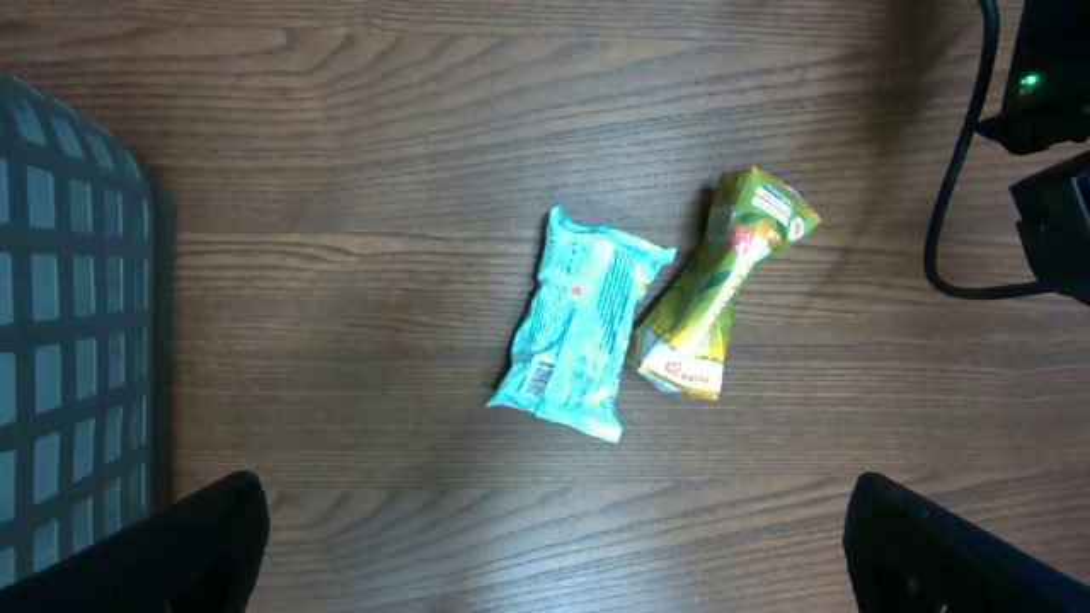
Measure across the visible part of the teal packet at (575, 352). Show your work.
True size ~ 12.1 cm
Edges: (553, 421), (615, 230)
Apparent size = sqrt((615 - 553)**2 + (421 - 230)**2) = 201 px
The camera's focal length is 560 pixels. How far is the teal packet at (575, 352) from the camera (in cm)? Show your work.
Depth = focal length * true size / apparent size = 560 * 12.1 / 201 = 33.7 cm
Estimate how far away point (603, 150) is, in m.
0.350
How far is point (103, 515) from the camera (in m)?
0.257
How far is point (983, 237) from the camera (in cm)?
37.0
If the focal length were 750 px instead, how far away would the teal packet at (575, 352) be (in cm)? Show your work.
Depth = focal length * true size / apparent size = 750 * 12.1 / 201 = 45.1 cm
